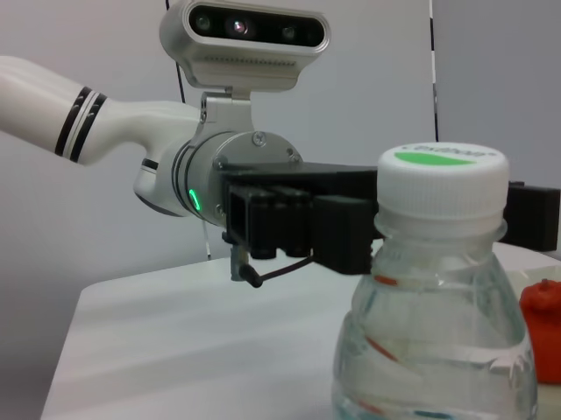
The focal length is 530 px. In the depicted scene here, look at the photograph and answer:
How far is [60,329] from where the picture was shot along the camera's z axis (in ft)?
2.703

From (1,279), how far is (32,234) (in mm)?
82

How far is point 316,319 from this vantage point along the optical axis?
23.02 inches

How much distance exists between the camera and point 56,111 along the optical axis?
1.344ft

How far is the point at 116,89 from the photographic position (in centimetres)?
78.3

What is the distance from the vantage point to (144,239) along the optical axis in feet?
2.726

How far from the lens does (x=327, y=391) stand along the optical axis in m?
0.450

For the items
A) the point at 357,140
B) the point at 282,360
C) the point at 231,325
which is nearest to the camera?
the point at 282,360

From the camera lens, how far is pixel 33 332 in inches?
32.11

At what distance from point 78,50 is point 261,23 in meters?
0.561

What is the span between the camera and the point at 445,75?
84.6 centimetres

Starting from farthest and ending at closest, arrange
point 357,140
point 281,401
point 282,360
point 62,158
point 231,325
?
1. point 357,140
2. point 62,158
3. point 231,325
4. point 282,360
5. point 281,401

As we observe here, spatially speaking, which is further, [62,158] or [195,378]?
[62,158]

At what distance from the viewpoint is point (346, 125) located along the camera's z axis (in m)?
0.865

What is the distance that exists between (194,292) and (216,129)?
0.411 meters

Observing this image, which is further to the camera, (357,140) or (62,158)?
(357,140)

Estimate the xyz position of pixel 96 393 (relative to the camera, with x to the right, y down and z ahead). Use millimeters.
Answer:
(-173, 166, 489)

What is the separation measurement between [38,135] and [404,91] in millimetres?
613

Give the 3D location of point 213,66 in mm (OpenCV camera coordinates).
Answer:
(-42, -83, 305)

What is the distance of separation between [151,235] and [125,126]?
0.434 metres

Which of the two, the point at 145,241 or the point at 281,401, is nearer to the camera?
the point at 281,401

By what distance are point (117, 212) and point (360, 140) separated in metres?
0.403

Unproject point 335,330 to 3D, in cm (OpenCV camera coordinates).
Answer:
(5.1, 12.5, 55.7)
